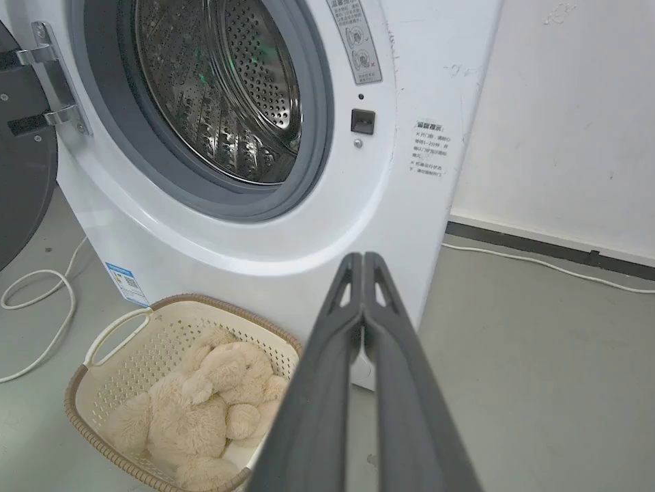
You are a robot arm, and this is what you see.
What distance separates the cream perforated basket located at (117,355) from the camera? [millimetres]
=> 527 millimetres
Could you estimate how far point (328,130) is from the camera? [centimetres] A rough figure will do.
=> 34 centimetres
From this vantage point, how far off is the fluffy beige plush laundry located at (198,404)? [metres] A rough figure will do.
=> 0.48 metres
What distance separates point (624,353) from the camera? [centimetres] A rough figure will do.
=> 63 centimetres
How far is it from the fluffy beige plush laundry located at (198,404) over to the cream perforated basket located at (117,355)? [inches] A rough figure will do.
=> 6 inches
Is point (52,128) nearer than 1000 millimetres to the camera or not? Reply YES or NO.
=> YES
